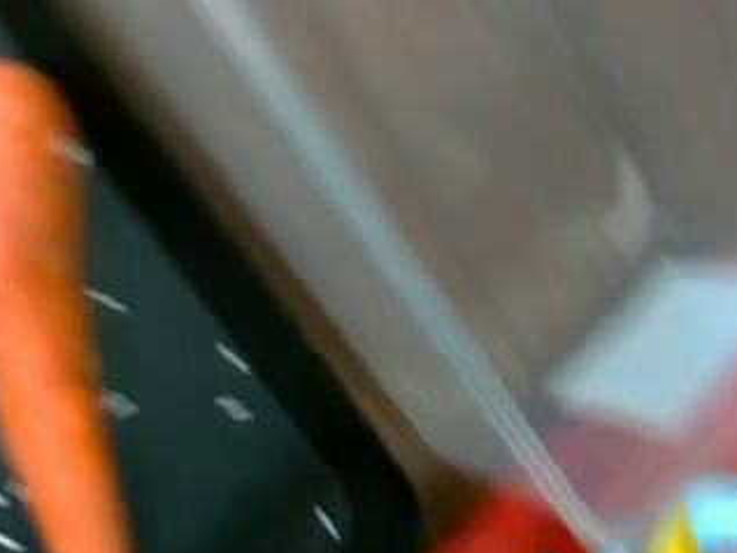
how far between pixel (638,180) and pixel (66,305)
(in centimetres)
Answer: 23.9 cm.
How far away from the viewer does pixel (354,477) sit (centimetres)?
Answer: 25.3 cm.
What depth does the camera see pixel (347,105) at (centimetres)?
Answer: 26.9 cm.
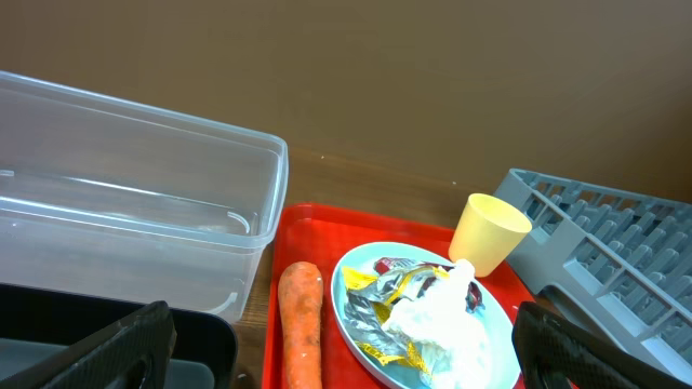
how far between pixel (237,245) and pixel (173,215)
(in centimetres)
Answer: 19.1 cm.
How far away from the viewer does pixel (306,367) sit (centimetres)?
Answer: 23.7 cm.
What depth does the camera see pixel (555,125) at (centimetres)?
Answer: 66.2 cm.
